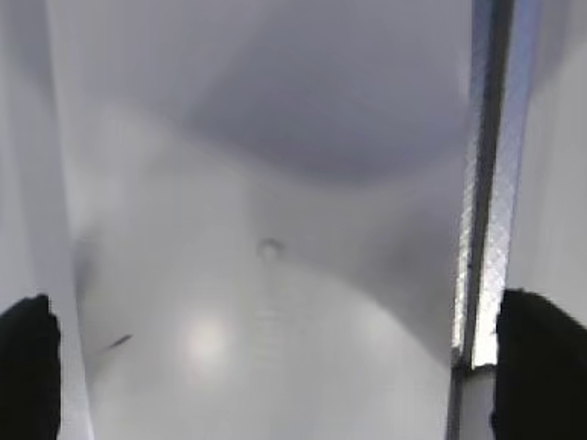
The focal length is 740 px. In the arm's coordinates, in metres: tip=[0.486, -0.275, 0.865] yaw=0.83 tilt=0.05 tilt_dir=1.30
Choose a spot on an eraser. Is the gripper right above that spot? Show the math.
Eraser: at (258, 199)
Going straight down, the gripper lands at: (273, 324)
Offset right in the image: about -0.003 m
Offset up in the image: about 0.022 m
Image right, in the arm's axes = (cos(yaw), sin(yaw)) = (cos(0.83), sin(0.83)) = (0.675, 0.738)
Image up, in the arm's axes = (-sin(yaw), cos(yaw)) = (-0.738, 0.675)
Move = offset right * image right + offset up * image up = -0.003 * (0.675, 0.738) + 0.022 * (-0.738, 0.675) = (-0.018, 0.013) m
Goal = tip + move = (0.486, -0.275) + (-0.018, 0.013) = (0.468, -0.262) m
Distance to move = sqrt((-0.018)^2 + 0.013^2) = 0.022 m
Lined up (within 0.02 m)? 0.022 >= 0.02, so no
